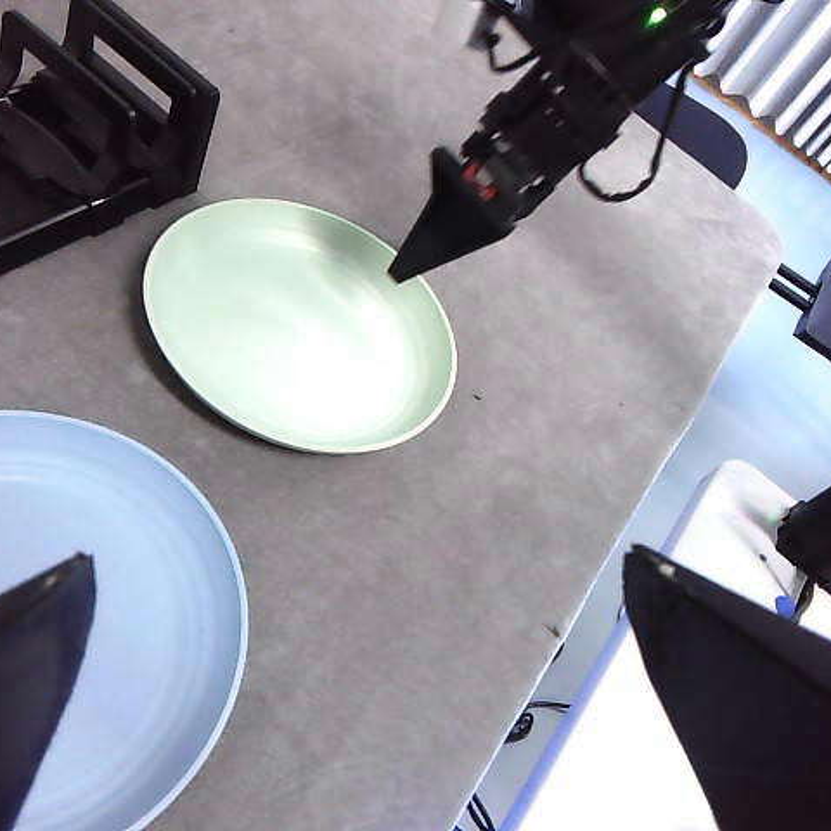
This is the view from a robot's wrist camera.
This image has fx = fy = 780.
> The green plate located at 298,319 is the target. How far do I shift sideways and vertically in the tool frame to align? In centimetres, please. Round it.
Shift 4 centimetres left and 5 centimetres down.
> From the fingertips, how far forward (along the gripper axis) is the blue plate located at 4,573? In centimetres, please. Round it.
About 19 centimetres, forward only.
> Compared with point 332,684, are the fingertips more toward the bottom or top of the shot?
The fingertips are closer to the top edge than point 332,684.
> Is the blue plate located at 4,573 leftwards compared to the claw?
yes
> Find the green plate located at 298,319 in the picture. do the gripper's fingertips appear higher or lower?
The gripper's fingertips are lower in the picture.
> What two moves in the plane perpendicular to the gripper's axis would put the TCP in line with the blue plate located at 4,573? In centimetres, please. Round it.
Go 16 centimetres left and 11 centimetres down.
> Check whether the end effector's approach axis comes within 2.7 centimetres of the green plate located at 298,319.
no
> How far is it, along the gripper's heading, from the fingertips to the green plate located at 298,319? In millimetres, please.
I'd say 380 millimetres.
